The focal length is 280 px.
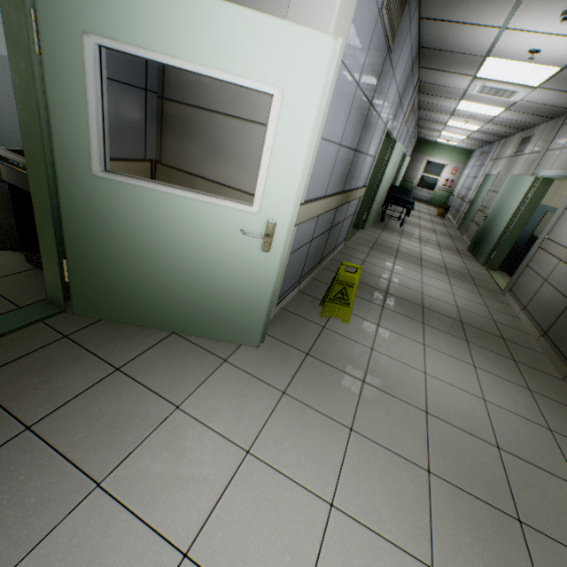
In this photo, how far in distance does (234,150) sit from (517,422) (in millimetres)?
3106

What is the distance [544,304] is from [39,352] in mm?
5604

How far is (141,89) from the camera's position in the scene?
81.0 inches

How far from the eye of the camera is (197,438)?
5.19ft

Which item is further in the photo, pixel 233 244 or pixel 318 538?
pixel 233 244

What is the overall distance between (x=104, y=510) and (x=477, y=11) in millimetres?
5391

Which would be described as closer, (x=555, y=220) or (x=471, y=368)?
(x=471, y=368)

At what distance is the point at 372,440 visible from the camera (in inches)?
72.2

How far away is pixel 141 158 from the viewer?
2.27 meters

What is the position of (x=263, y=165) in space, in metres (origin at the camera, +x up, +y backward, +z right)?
(0.70, -1.67, -0.12)

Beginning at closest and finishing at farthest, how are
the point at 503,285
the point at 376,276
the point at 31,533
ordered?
1. the point at 31,533
2. the point at 376,276
3. the point at 503,285

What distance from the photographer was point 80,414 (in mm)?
1546

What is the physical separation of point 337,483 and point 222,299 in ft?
4.40

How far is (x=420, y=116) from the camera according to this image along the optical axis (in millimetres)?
9969

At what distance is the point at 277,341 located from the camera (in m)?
2.49

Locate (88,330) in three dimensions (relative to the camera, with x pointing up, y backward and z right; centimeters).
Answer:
(-35, -208, -143)

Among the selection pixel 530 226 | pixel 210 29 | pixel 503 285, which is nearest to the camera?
pixel 210 29

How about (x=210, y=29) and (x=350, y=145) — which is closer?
(x=210, y=29)

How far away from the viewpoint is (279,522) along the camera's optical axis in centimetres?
133

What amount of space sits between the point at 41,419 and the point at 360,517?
67.4 inches

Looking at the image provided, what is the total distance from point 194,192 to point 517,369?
3.61 meters

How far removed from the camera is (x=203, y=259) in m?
1.95

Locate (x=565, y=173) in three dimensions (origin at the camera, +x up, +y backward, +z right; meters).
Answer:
(1.86, -4.78, 4.76)
